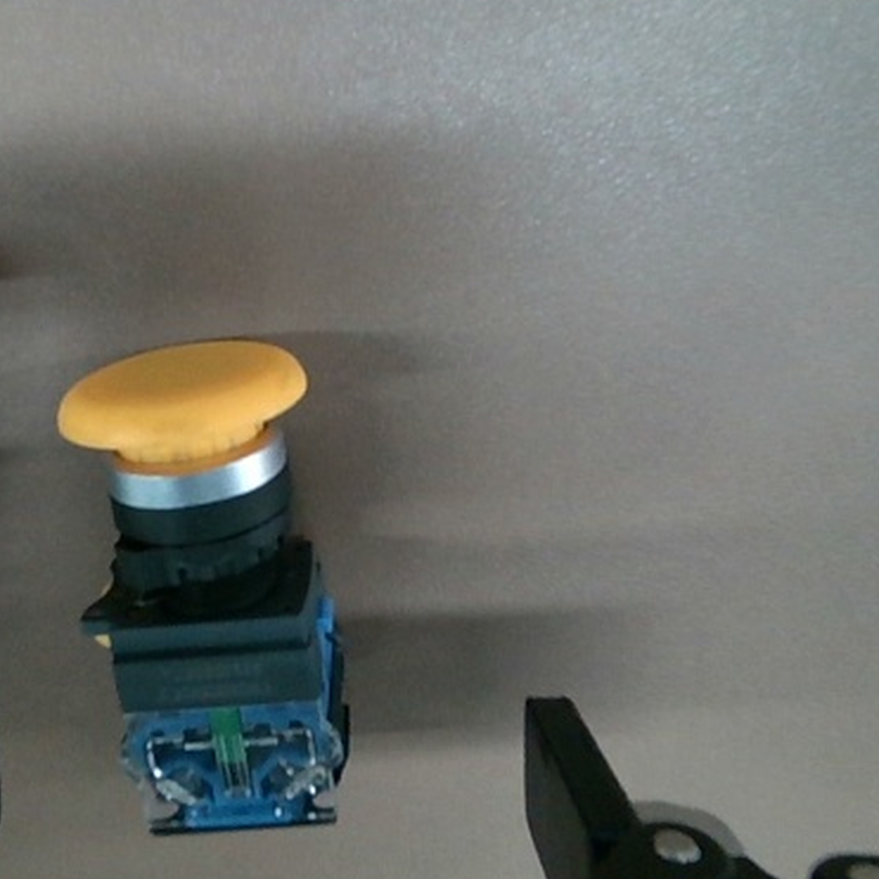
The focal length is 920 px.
Fingertips to the yellow button at 202,572, what's the distance (m)?
0.038m.
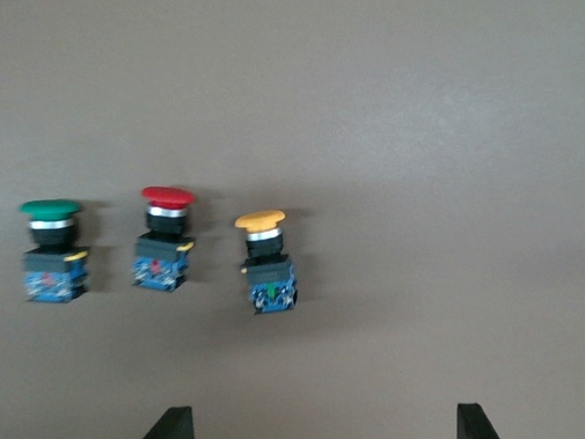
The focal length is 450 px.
Fingertips to the yellow button, what's the distance (m)?
0.203m.
